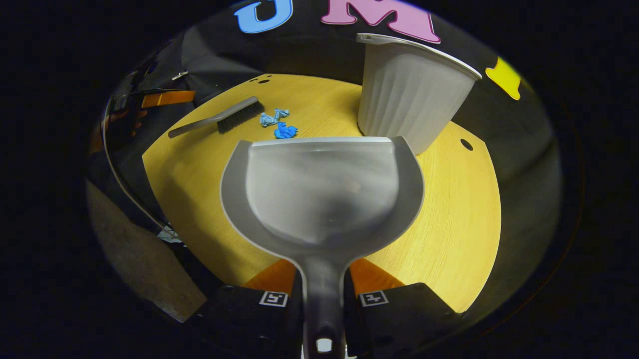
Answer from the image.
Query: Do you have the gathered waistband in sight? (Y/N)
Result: N.
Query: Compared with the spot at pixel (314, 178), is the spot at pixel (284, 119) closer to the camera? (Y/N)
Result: N.
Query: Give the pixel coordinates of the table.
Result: (449, 199)
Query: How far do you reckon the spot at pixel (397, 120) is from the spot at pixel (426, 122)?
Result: Around 5.2 centimetres.
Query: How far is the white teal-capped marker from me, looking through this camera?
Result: I can't see the white teal-capped marker here.
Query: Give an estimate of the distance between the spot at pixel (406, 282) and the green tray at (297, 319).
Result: I don't see a green tray.
